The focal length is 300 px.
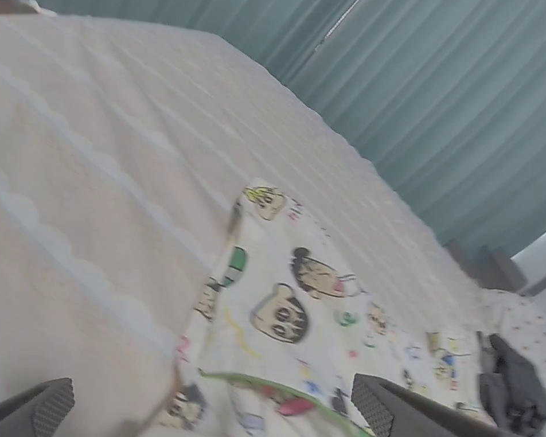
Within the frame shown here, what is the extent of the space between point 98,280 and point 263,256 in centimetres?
12.1

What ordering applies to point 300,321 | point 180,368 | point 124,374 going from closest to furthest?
1. point 124,374
2. point 180,368
3. point 300,321

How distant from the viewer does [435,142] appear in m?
1.381

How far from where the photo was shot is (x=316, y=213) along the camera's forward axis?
0.416 m

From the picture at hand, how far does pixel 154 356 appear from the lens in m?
0.131

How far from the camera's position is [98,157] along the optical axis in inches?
7.58

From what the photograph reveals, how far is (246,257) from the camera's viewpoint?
21.9cm

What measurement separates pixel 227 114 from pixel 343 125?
107.3 centimetres

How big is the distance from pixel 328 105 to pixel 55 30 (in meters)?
1.229

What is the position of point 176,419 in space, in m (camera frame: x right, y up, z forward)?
(-0.039, -0.088, 0.108)

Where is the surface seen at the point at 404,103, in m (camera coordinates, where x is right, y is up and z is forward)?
(0.616, 0.525, 1.312)

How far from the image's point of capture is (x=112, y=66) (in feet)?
1.004

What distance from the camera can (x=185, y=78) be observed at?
0.439 meters

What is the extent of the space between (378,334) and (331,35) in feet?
4.230

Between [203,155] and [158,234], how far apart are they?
139 millimetres

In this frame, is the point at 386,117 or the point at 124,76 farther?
the point at 386,117

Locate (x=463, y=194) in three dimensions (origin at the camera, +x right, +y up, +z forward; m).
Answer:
(1.022, 0.136, 1.492)

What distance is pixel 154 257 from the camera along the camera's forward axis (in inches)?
6.81

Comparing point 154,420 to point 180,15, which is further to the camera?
point 180,15

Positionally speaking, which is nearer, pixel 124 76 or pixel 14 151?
pixel 14 151

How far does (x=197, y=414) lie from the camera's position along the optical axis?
0.117m

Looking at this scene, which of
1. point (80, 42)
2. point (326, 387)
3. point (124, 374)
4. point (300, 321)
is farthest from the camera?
point (80, 42)

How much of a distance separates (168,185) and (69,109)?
0.110 metres
